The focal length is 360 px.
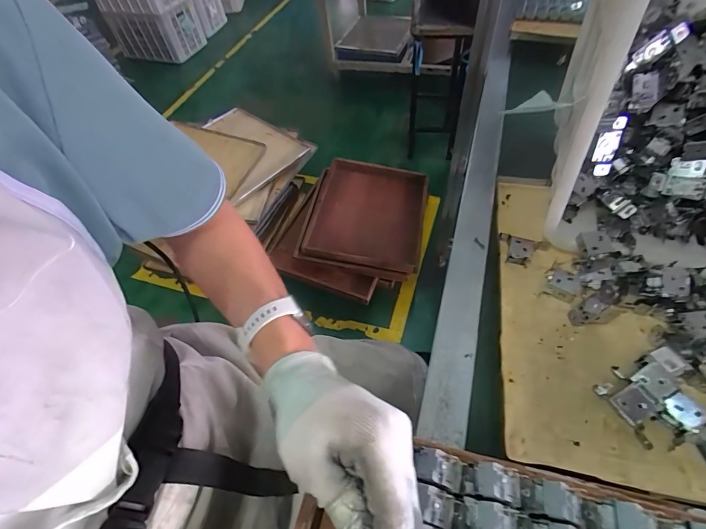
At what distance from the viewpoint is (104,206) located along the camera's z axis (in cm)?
25.9

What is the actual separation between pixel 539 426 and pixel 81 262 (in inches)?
16.59

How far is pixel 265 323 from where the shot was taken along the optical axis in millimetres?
287

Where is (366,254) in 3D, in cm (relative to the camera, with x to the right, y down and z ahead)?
(4.4, -3.5, 119.1)

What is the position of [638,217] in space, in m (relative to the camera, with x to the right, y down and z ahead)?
(0.368, -0.062, 0.463)

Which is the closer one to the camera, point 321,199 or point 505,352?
point 505,352

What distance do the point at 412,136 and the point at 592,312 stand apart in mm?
1417

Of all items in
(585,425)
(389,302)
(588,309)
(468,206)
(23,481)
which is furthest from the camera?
(389,302)

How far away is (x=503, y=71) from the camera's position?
30.84 inches

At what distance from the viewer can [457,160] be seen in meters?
0.957

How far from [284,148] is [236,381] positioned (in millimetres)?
995

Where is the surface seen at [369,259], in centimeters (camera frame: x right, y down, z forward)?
(5.6, -1.7, 118.0)

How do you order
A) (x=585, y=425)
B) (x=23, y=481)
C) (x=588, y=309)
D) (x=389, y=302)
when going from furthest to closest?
(x=389, y=302)
(x=588, y=309)
(x=585, y=425)
(x=23, y=481)

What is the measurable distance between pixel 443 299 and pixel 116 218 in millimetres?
371

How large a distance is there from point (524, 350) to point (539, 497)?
17.1 cm

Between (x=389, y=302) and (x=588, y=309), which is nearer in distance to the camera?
(x=588, y=309)

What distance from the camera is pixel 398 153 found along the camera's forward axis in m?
1.785

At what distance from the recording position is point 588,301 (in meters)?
0.429

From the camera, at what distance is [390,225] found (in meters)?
1.339

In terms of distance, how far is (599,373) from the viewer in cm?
40.6

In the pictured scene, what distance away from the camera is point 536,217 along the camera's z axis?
536mm

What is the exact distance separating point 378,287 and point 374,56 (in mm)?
1412

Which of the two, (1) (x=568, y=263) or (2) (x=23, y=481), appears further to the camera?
(1) (x=568, y=263)
